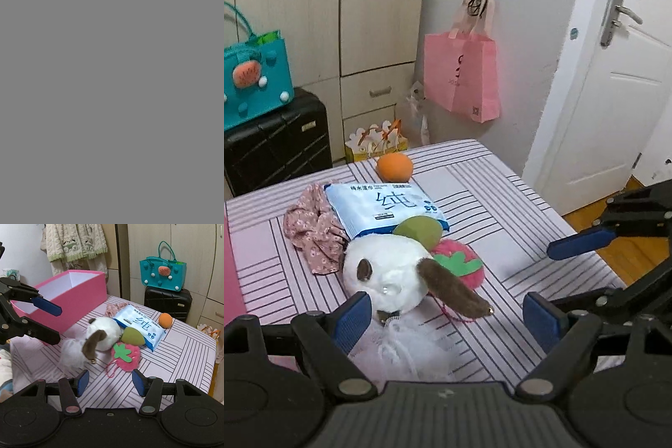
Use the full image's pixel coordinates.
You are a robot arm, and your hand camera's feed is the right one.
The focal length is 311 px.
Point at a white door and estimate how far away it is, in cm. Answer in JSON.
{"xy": [619, 85], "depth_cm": 89.5}
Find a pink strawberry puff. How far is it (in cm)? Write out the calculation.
Position in the image: (461, 264)
Edge pixels: (439, 242), (483, 279)
Apparent size = sqrt((483 - 439)^2 + (279 - 242)^2) = 57 px
Actual size ≈ 5.7 cm
Depth = focal length * actual size / apparent size = 311 * 5.7 / 57 = 31.1 cm
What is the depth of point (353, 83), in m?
1.065
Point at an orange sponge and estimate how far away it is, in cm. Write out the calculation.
Position in the image: (394, 167)
Edge pixels: (375, 167), (413, 167)
Apparent size = 413 - 375 = 38 px
Actual size ≈ 5.1 cm
Depth = focal length * actual size / apparent size = 311 * 5.1 / 38 = 41.7 cm
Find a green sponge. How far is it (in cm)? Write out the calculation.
Position in the image: (419, 228)
Edge pixels: (402, 221), (441, 238)
Apparent size = sqrt((441 - 402)^2 + (238 - 221)^2) = 43 px
Actual size ≈ 4.2 cm
Depth = focal length * actual size / apparent size = 311 * 4.2 / 43 = 30.4 cm
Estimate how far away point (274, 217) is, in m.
0.338
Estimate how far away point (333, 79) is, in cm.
99.9
